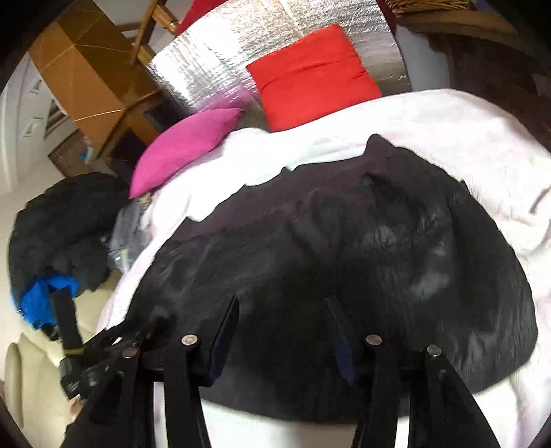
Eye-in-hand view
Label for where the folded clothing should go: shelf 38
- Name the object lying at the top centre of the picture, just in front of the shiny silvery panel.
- It is a red pillow.
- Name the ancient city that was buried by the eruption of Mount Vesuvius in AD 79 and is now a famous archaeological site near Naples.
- The city is Pompeii.
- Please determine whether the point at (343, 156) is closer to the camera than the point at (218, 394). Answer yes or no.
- No
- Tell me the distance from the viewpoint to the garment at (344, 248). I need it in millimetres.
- 161 mm
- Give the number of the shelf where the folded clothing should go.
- The folded clothing should go on shelf 38.
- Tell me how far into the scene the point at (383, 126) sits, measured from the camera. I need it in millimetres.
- 341 mm
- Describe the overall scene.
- A large piece of black fabric, which looks like a garment, is spread out on a white sheet. Pillows lie behind it, and a dark bundle of cloth sits off to the left. Black gripper parts reach in from the bottom edge and the left side.
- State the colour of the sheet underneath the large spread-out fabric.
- The sheet is white.
